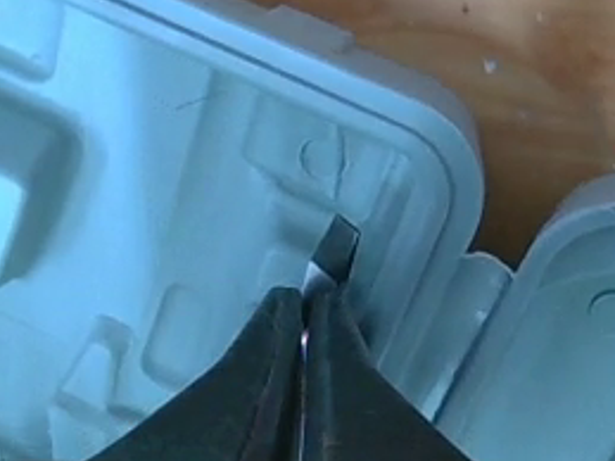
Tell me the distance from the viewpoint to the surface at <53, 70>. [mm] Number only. 162
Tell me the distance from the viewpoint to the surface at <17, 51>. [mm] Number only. 163
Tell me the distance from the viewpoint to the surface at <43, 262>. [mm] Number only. 182
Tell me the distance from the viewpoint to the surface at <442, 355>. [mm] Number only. 151
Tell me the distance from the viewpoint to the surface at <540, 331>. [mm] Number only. 149
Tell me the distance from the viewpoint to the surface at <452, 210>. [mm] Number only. 134
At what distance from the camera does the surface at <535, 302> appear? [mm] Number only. 146
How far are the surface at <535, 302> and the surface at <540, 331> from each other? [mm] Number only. 6
